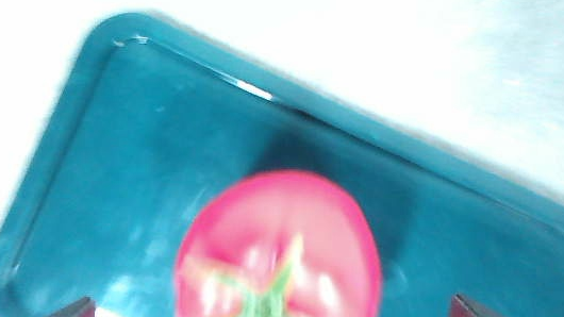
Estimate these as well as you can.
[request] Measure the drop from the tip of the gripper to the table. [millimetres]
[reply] ~97mm.
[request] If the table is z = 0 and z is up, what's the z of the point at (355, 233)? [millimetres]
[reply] ~63mm.
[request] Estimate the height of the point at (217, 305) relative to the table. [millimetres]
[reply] ~68mm.
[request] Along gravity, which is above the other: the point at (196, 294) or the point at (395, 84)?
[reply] The point at (196, 294).
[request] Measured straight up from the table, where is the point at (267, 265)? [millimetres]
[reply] ~72mm.
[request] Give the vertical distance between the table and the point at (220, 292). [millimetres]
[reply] ~69mm.
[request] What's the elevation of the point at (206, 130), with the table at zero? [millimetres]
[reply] ~0mm.
